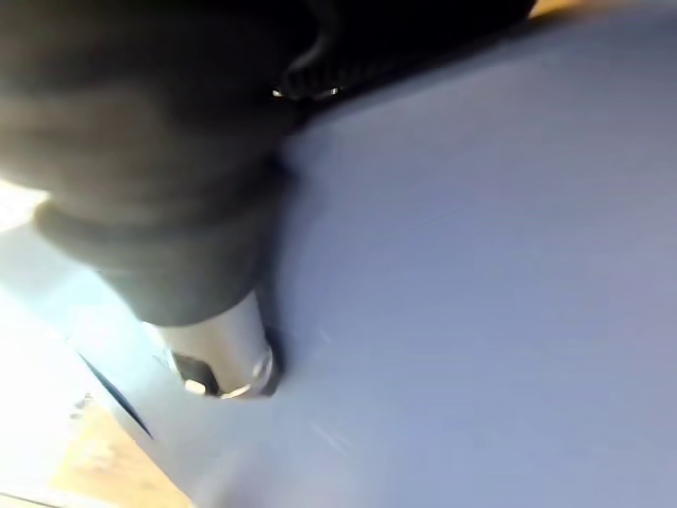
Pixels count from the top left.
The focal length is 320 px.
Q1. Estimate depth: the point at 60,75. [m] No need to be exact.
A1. 0.04 m.

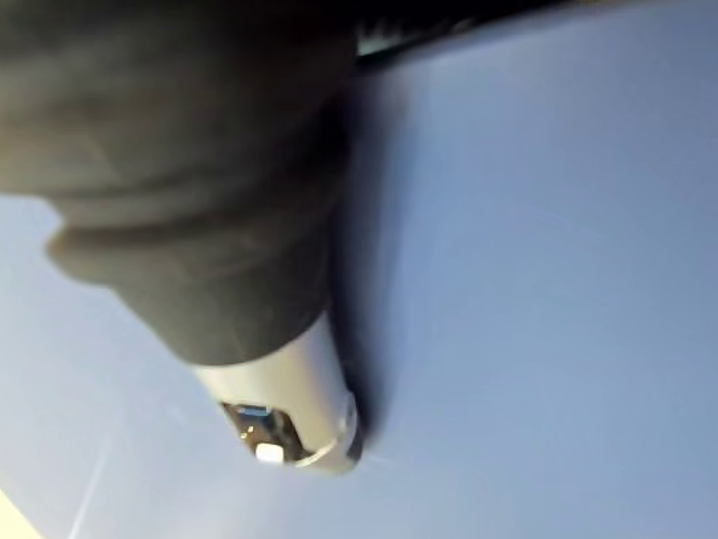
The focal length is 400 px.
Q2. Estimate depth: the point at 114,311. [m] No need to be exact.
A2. 0.12 m.

